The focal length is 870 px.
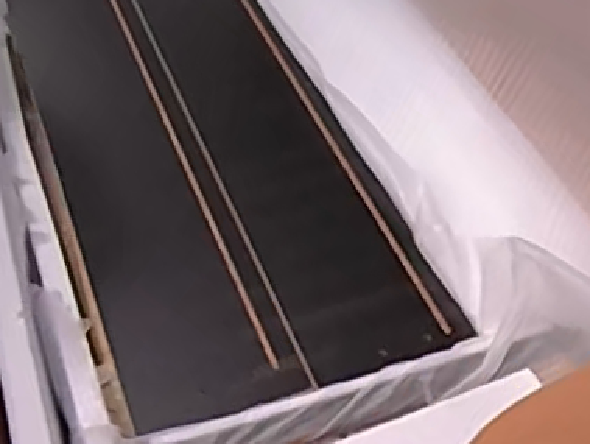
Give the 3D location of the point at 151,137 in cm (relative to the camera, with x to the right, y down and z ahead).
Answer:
(-11.8, -6.9, 72.0)

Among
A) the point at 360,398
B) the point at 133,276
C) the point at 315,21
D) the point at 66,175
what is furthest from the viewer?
the point at 315,21

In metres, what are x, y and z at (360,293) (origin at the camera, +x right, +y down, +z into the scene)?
(0.044, 0.049, 0.590)

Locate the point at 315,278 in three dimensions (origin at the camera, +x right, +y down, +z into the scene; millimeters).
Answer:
(14, 39, 602)

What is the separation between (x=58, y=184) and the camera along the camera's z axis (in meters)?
0.676

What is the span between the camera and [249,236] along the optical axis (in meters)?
0.625

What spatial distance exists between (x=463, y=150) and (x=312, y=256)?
137 mm

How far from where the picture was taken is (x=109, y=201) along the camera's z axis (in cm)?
67.8

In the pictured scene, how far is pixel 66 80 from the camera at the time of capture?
2.507 ft

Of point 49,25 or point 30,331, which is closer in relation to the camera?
point 30,331

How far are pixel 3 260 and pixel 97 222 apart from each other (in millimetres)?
103

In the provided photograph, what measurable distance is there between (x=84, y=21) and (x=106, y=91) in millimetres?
94

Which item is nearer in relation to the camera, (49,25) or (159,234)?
(159,234)

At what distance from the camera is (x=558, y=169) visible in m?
0.618

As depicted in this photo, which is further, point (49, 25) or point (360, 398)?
point (49, 25)

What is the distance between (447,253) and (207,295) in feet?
0.546

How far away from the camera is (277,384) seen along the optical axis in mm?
543

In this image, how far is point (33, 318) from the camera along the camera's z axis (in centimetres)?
55.0

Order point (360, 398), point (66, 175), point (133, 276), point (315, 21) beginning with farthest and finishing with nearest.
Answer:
point (315, 21) → point (66, 175) → point (133, 276) → point (360, 398)

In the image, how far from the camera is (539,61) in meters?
0.681

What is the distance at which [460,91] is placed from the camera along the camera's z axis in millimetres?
674

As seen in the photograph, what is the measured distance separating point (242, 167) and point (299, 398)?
0.747 feet

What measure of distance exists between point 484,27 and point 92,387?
0.421 m
